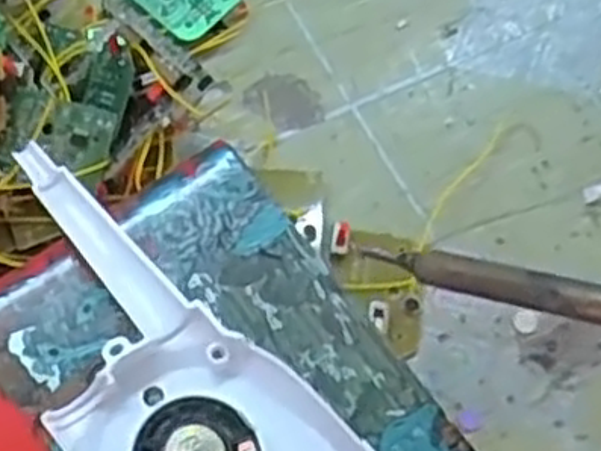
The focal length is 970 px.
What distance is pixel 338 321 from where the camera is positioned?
0.239 m

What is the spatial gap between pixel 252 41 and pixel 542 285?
7.82 inches

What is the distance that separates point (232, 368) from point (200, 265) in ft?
0.092

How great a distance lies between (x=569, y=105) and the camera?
378 mm

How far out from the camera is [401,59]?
380mm

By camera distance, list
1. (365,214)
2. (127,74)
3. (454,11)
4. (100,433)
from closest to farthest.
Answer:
1. (100,433)
2. (127,74)
3. (365,214)
4. (454,11)

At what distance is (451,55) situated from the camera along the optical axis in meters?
0.382

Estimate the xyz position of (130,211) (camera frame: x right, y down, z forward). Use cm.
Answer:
(-4.3, -0.4, 24.5)

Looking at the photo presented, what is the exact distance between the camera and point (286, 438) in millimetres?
223

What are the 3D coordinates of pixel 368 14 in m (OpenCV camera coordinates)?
(0.026, -0.083, 0.388)

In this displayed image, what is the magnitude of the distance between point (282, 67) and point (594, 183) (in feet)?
0.392

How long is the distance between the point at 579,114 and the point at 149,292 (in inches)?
8.43

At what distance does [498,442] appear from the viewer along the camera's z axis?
329 millimetres

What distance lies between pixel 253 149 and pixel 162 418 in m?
0.157

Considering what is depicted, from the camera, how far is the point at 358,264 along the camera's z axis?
0.341 m

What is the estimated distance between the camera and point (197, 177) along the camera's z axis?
0.249 metres

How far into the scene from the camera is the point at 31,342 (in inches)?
8.97

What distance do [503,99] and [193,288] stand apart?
0.601 feet

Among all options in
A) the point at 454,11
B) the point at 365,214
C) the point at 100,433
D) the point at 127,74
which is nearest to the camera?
the point at 100,433

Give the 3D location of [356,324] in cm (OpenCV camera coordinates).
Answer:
(1.3, 2.4, 24.0)

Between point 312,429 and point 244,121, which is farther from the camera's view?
point 244,121

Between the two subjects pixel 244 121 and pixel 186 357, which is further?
pixel 244 121

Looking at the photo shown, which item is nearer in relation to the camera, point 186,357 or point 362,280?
point 186,357
